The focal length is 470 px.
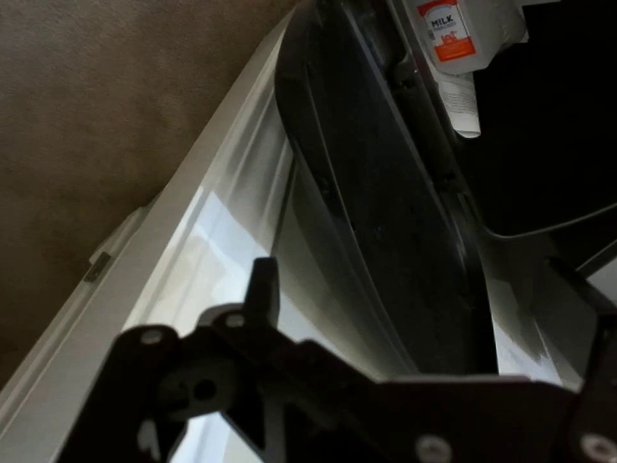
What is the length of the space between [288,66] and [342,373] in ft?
0.78

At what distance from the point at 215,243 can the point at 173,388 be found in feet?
0.65

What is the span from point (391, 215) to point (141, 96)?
0.86 m

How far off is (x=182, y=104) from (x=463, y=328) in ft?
2.84

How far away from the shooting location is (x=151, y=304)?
24.5 cm

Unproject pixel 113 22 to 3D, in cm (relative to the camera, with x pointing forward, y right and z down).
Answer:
(103.5, -42.2, -45.4)

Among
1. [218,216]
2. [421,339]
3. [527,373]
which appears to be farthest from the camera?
[527,373]

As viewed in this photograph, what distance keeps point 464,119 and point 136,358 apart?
796 mm

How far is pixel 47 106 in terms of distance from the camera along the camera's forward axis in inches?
45.57

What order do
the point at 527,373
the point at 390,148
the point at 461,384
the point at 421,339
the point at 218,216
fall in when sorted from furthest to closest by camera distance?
the point at 527,373, the point at 390,148, the point at 421,339, the point at 218,216, the point at 461,384

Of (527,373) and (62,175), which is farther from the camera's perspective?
(62,175)

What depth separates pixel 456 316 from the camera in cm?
53.2

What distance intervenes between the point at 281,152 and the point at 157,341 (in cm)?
34.4

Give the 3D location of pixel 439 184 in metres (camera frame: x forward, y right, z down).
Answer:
(0.577, 0.161, -0.058)

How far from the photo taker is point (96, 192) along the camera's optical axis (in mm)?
1289

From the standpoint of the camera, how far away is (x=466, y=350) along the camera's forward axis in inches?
20.26

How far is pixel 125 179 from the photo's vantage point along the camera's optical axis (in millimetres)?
1258

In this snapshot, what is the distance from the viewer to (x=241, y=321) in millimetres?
117

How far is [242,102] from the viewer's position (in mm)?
491

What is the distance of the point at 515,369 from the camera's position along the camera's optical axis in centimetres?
65.5

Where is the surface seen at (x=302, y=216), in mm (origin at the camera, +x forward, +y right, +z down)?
(397, -5, -13)

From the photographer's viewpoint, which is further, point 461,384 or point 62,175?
point 62,175

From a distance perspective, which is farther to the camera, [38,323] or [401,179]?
[38,323]
